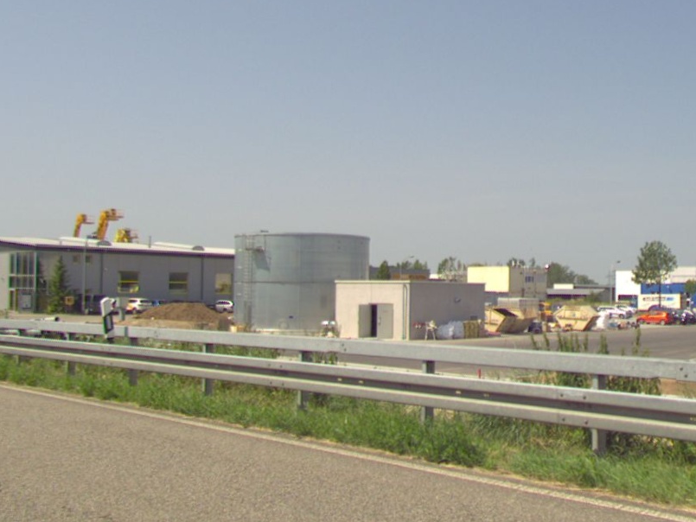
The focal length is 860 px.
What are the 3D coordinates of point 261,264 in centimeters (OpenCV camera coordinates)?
(-619, 25, 6661)

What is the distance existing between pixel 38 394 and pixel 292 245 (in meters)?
53.1

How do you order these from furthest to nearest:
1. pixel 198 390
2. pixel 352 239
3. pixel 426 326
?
1. pixel 352 239
2. pixel 426 326
3. pixel 198 390

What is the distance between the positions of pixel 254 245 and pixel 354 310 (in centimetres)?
976

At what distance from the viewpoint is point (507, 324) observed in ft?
219

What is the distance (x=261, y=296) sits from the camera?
66.2 metres

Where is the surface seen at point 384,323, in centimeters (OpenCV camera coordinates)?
(266, 415, 5870)

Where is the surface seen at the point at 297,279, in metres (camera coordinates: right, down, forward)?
(-3.43, 1.38, 65.58)

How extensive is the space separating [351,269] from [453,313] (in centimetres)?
981

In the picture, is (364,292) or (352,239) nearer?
(364,292)

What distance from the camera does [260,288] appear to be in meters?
66.2

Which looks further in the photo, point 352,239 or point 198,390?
point 352,239

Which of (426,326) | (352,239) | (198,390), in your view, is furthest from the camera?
(352,239)

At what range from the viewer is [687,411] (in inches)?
496

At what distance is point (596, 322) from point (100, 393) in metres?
67.5

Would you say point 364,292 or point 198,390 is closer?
point 198,390

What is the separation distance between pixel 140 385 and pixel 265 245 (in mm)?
53354

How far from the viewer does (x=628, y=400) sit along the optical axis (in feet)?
27.8

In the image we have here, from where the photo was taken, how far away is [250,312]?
220ft

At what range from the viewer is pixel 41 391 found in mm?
13106

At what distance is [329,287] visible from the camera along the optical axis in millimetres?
66098

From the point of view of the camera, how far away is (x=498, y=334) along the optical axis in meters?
67.0

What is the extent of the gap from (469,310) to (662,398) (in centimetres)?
5495
